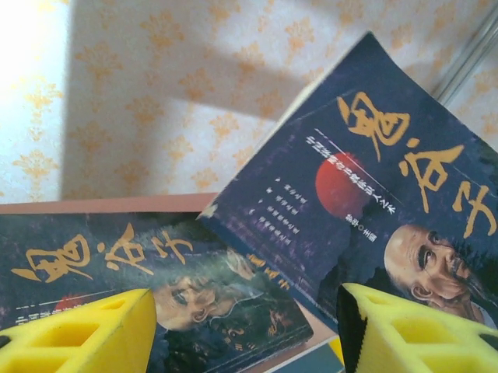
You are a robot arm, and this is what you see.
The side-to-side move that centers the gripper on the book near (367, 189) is 6.9 cm to the right.
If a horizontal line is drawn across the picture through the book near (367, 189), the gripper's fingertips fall below it.
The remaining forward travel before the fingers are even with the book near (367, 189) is 9.3 cm.
